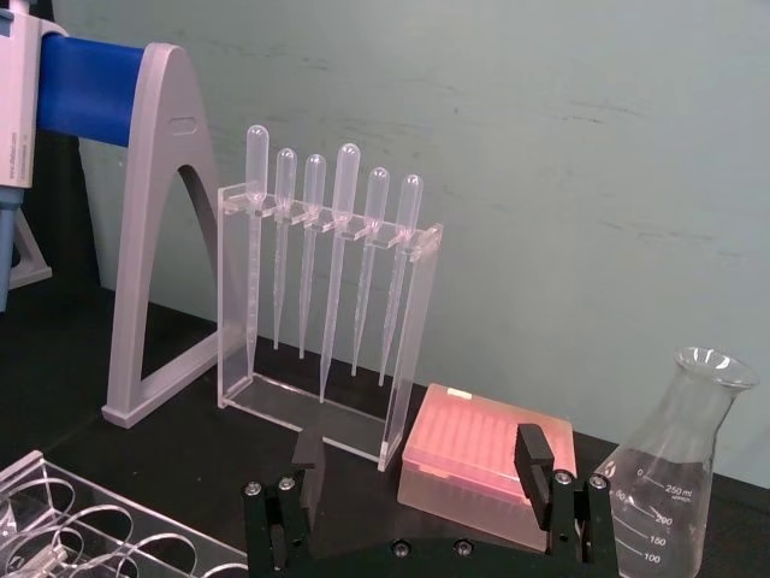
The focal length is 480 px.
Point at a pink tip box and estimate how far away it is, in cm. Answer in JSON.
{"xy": [481, 463], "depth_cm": 31.3}
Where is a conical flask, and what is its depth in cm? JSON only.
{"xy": [674, 463], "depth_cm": 28.1}
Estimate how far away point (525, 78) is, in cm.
59.6
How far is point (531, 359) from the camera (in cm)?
73.9
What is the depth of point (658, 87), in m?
0.556
